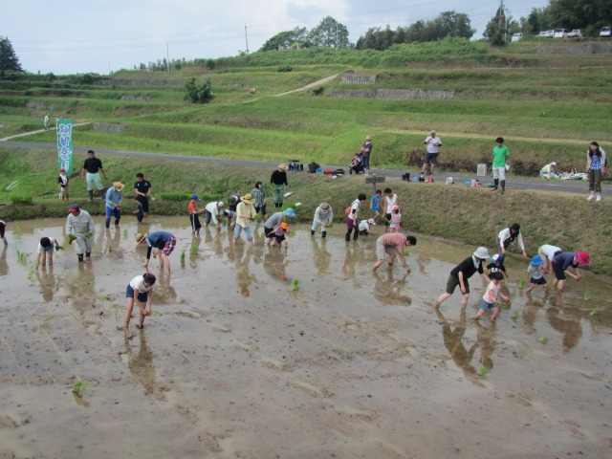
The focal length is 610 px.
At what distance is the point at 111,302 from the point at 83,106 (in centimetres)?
5040

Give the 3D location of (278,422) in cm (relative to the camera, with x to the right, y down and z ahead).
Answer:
(-38, 269, 847)

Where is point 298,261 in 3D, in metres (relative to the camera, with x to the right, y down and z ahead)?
(-0.20, 0.88, 16.61)

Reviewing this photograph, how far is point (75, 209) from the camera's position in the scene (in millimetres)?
15688

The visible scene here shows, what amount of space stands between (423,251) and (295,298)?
19.0 ft

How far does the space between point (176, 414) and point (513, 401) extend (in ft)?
16.5

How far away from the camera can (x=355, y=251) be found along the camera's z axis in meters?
17.7

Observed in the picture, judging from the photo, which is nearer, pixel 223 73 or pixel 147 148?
pixel 147 148

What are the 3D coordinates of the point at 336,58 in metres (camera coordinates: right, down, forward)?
(3.48, -19.72, 70.06)

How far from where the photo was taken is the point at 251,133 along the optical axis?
3934cm

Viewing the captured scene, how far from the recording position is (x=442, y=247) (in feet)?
60.5

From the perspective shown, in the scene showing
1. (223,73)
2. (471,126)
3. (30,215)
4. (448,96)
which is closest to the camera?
(30,215)

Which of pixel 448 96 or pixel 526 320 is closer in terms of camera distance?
pixel 526 320

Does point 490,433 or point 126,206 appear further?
point 126,206

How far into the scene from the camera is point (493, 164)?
19.7 metres

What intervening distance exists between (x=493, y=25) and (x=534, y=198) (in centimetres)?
5506

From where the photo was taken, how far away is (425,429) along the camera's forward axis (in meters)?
8.36

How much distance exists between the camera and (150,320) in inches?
474

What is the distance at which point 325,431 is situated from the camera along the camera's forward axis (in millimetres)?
8266

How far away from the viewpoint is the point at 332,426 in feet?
27.6

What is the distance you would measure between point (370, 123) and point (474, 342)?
1086 inches

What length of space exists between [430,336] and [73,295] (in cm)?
785

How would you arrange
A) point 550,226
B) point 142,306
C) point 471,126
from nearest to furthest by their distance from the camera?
point 142,306, point 550,226, point 471,126
